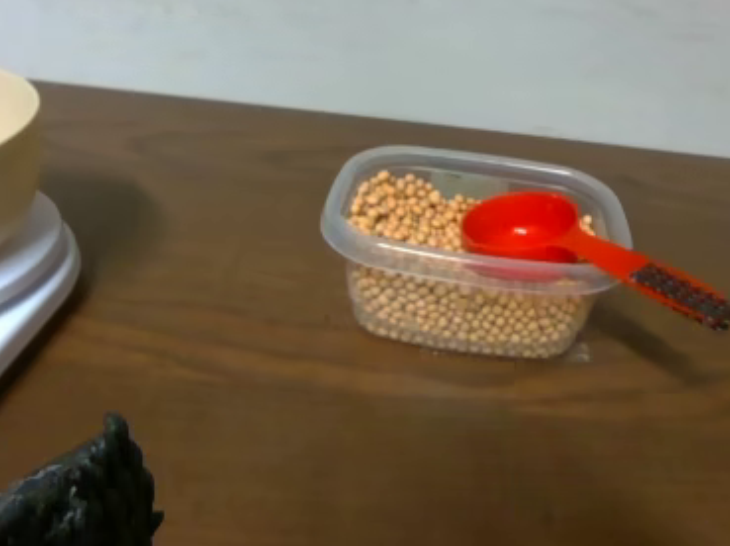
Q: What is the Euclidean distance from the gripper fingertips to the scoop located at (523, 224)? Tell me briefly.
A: Looks like 25.5cm.
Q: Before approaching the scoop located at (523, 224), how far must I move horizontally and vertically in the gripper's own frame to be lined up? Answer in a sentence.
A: It's 4.0cm to the right and 6.3cm down.
